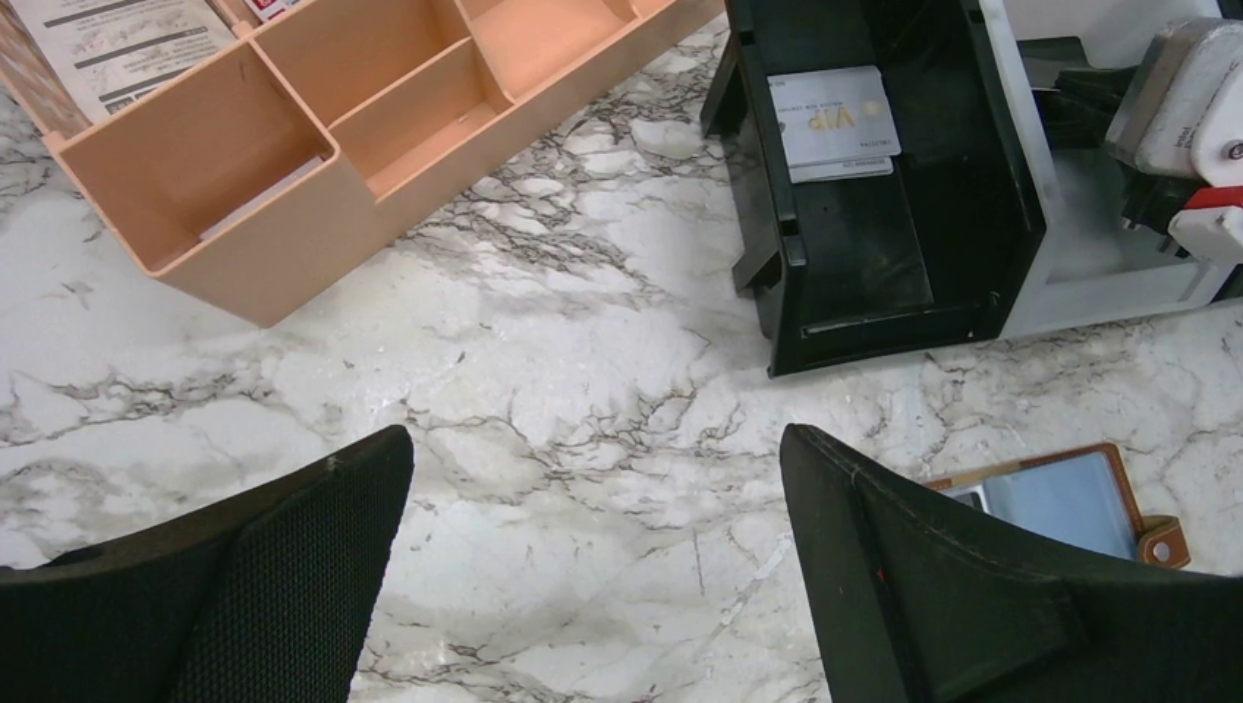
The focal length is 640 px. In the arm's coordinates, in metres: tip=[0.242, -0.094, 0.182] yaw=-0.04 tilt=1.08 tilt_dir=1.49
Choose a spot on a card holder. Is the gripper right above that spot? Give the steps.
Card holder: pixel (1158, 535)
Where the gripper would land: (581, 464)
Error right in the picture ≈ 0.292 m
Error up in the picture ≈ -0.036 m
Picture right, in the arm's axes = (cos(yaw), sin(yaw)) = (cos(-0.04), sin(-0.04)) = (0.999, -0.040)
Picture up, in the arm's axes = (-sin(yaw), cos(yaw)) = (0.040, 0.999)
Move = error right · picture right + error up · picture up = 0.292 · (0.999, -0.040) + (-0.036) · (0.040, 0.999) = (0.290, -0.048) m
New position = tip + move = (0.242, -0.094) + (0.290, -0.048) = (0.532, -0.142) m
Length of the move = √(0.290² + (-0.048)²) = 0.294 m
Lined up (within 0.02 m)? 0.294 ≥ 0.02, so no
